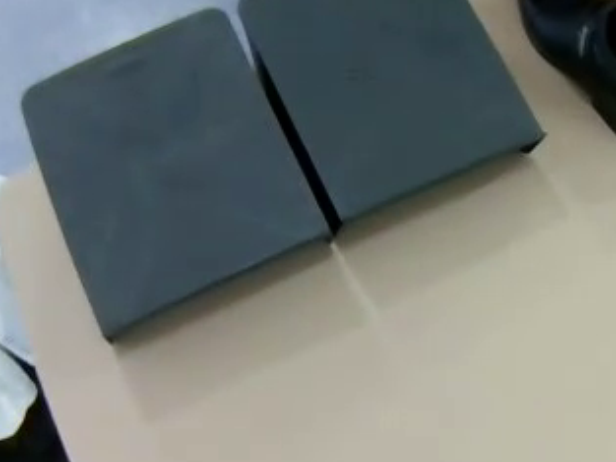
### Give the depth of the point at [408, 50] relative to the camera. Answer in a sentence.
Looking through the camera, the point at [408, 50] is about 661 millimeters away.

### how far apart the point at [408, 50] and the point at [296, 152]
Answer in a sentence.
Taking depth into account, the point at [408, 50] and the point at [296, 152] are 144 millimeters apart.

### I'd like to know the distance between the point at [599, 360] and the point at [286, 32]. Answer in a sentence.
The direct distance between the point at [599, 360] and the point at [286, 32] works out to 420 millimeters.

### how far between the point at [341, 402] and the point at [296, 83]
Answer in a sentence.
As the crow flies, the point at [341, 402] to the point at [296, 83] is 288 millimeters.

